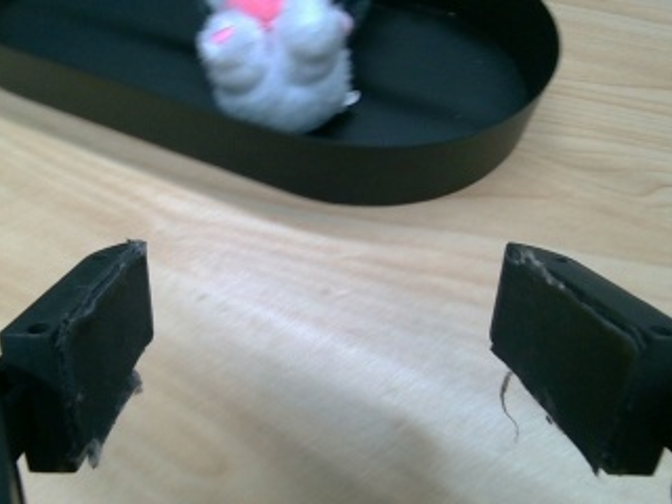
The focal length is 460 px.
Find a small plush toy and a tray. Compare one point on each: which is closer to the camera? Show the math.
Small plush toy: at (271, 43), depth ~ 15.4 cm
Tray: at (454, 57), depth ~ 21.7 cm
Comparison: 15.4 < 21.7
Closer: small plush toy
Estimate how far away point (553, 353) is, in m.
0.076
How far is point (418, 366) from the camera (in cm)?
13.5
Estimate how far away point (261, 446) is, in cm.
12.3
